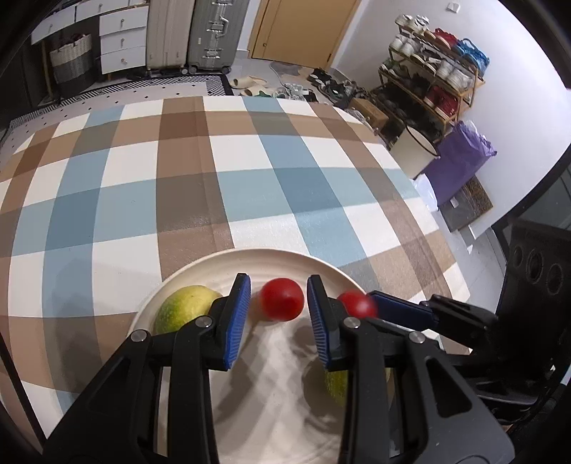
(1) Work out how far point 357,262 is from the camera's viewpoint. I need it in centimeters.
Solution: 21.1 cm
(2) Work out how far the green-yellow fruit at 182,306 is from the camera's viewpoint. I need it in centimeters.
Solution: 10.2 cm
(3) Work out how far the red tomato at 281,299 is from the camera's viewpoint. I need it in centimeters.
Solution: 13.3 cm
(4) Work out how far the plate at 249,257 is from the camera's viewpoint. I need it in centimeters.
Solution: 15.6 cm
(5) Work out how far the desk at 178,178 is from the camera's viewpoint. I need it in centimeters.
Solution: 20.3 cm
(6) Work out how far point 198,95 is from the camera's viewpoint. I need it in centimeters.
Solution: 106.0 cm
